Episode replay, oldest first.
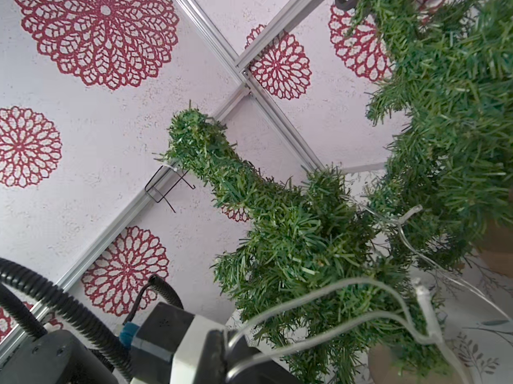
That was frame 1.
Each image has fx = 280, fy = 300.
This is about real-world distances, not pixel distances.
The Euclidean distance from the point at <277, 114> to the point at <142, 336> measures 810 mm.
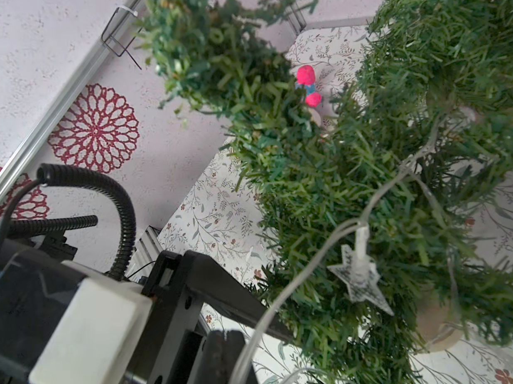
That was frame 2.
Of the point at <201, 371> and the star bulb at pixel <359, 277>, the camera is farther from the star bulb at pixel <359, 277>.
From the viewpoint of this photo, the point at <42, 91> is 551 mm away.
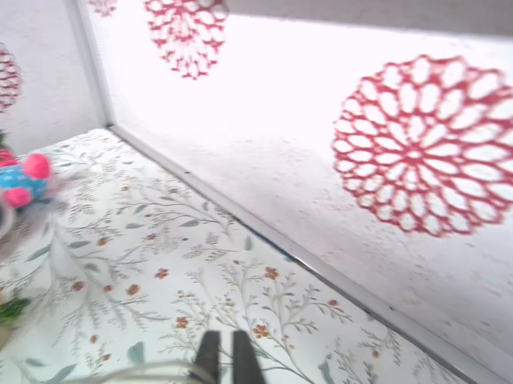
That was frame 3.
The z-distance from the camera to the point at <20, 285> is 336 mm.
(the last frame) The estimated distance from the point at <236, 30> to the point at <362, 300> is 361 mm.
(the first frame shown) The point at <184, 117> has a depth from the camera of 221 mm.
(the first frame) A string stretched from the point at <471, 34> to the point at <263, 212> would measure 253 mm.
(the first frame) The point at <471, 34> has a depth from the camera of 286 mm.
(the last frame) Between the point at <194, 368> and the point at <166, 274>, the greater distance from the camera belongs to the point at <166, 274>.
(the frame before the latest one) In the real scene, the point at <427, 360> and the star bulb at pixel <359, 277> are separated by 275 mm, point to point.
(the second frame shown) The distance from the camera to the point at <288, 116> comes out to 132 mm.
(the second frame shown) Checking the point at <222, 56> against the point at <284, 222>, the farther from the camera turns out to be the point at <284, 222>.
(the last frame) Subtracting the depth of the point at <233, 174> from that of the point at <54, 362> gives -217 mm.
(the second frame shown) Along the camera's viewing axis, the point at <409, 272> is 171 mm out.
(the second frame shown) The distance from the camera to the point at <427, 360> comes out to 348 mm.
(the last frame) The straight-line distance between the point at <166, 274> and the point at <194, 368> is 312 mm.
